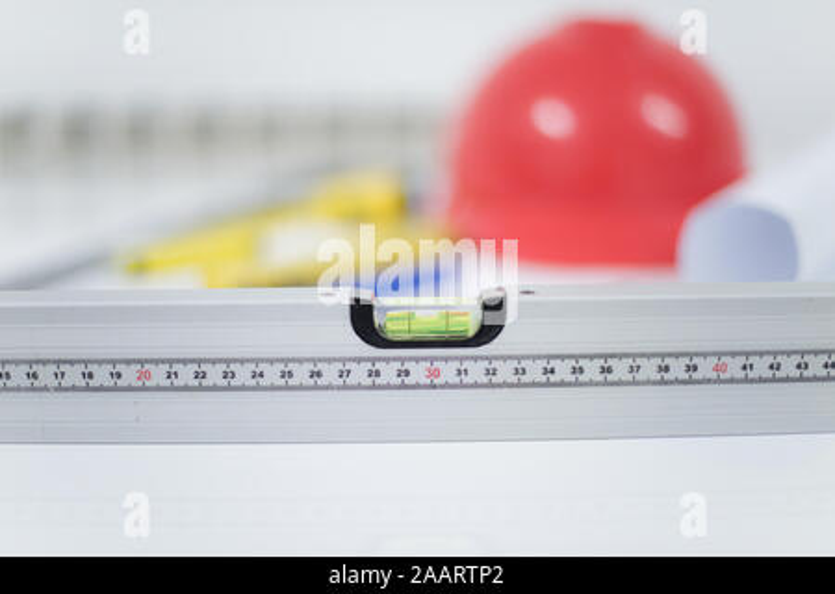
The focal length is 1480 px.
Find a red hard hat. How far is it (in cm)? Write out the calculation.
Position in the image: (592, 147)
Opposite edges: (451, 188), (730, 106)
Apparent size = sqrt((730 - 451)^2 + (188 - 106)^2) = 291 px
Real size ≈ 20.4 cm
Depth = focal length * real size / apparent size = 1480 * 20.4 / 291 = 103.8 cm
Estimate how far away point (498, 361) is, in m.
0.78
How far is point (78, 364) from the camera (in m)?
0.78
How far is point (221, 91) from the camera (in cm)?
148.0
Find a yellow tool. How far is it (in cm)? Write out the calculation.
Position in the image: (286, 234)
Opposite edges: (130, 271), (405, 201)
Apparent size = sqrt((405 - 130)^2 + (271 - 201)^2) = 284 px
Real size ≈ 21.6 cm
Depth = focal length * real size / apparent size = 1480 * 21.6 / 284 = 112.6 cm
